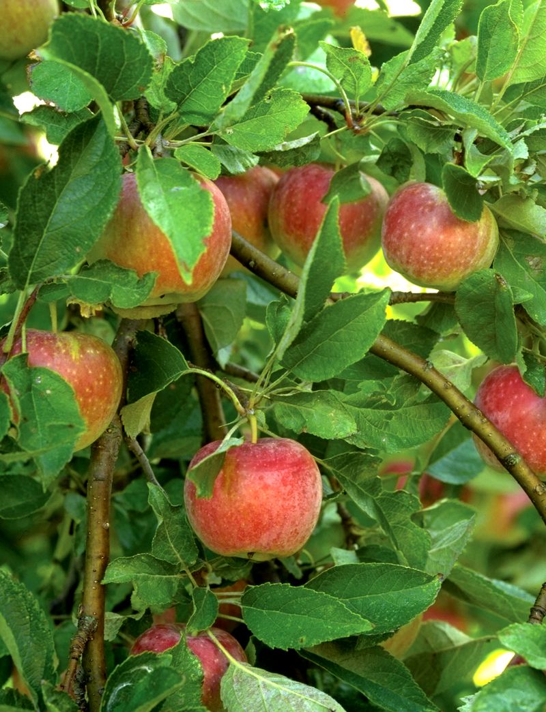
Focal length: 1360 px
How far does point [275, 322] lie from the point of view of this shot?
(A) 41.1 cm (B) 23.1 cm (C) 73.1 cm
C
What's the camera's distance to the partially hidden apple @ [159, 253]?
(A) 72.7 cm (B) 124.0 cm (C) 42.6 cm
A
What's the distance between the partially hidden apple @ [159, 253] and point [239, 516]?
(A) 14.7 cm (B) 28.6 cm
A
Would the green leaf @ [65, 206] be farther from the viewpoint than the tree branch @ [202, 382]?
(A) Yes (B) No
B
